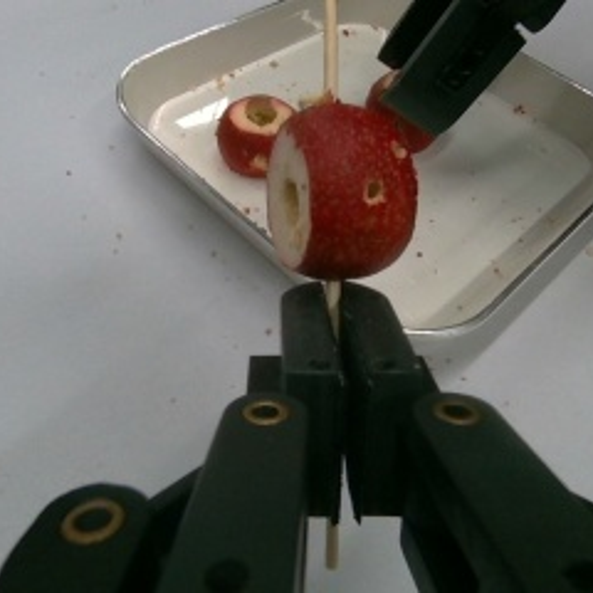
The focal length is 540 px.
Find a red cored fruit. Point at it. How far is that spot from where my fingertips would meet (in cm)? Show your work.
Where the fingertips would meet: at (320, 332), depth ≈ 11.4 cm
Red cored fruit: at (342, 176), depth ≈ 7.2 cm
Ahead = object depth − fingertip depth = 7.2 − 11.4 = -4.2 cm
Right of the fingertips ≈ -0.1 cm
Down from the fingertips ≈ -2.4 cm
Total distance = √(ahead² + right² + down²) = √((-4.2)² + (-0.1)² + (-2.4)²) = 4.8 cm
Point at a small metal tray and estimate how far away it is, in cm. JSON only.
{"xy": [527, 171], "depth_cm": 20.2}
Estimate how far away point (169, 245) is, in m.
0.17
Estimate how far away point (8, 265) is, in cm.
16.2
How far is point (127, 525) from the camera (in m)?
0.06
